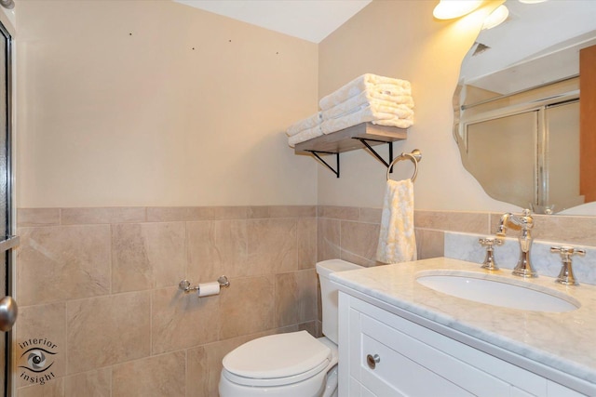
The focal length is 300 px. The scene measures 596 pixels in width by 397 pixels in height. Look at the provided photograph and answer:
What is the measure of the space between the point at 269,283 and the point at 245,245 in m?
0.29

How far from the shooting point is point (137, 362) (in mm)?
1547

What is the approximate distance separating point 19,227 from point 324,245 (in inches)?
62.4

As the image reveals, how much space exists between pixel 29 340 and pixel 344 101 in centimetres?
179

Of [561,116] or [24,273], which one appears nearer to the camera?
[561,116]

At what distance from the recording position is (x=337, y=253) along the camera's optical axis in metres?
1.90

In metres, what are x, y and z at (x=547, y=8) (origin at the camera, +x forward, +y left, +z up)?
(0.97, -0.81, 0.61)

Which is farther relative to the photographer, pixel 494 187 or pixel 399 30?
pixel 399 30

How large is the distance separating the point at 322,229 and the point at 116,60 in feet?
4.97

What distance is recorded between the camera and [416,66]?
1.39m

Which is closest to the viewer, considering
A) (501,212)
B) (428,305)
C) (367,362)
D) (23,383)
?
(428,305)

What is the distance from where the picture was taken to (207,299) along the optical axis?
1719 mm

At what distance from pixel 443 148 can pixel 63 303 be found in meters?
1.87

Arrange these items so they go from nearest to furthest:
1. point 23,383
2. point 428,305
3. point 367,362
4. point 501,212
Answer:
1. point 428,305
2. point 367,362
3. point 501,212
4. point 23,383

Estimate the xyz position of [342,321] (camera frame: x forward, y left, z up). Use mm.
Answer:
(946, -139, -386)

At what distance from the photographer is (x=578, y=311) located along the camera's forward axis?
2.12 ft

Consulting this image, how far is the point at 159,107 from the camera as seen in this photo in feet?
5.35

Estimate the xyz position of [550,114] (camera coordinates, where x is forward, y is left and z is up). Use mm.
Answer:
(954, -801, 266)

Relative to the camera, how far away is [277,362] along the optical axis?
1.30 metres

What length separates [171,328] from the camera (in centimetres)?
163

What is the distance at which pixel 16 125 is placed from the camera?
1.33m

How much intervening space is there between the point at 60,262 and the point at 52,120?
67cm

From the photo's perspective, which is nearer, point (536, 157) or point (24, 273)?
point (536, 157)
